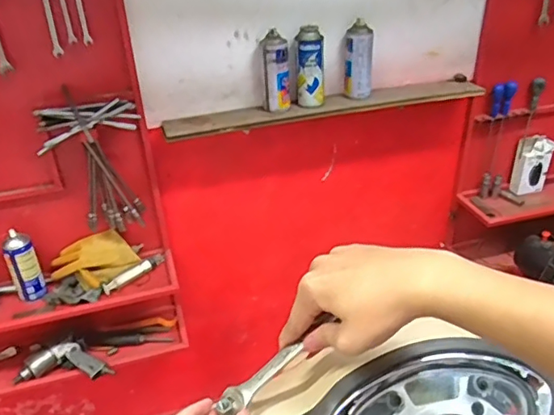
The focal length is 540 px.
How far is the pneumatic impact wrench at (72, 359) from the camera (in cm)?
132.8
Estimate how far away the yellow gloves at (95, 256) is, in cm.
129.7
